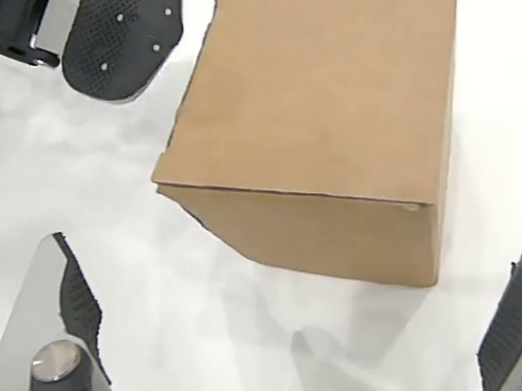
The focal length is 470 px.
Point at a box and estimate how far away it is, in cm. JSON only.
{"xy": [309, 142], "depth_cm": 13.3}
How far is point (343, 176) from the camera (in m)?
0.127
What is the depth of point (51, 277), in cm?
9.9
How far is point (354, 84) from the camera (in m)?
0.137
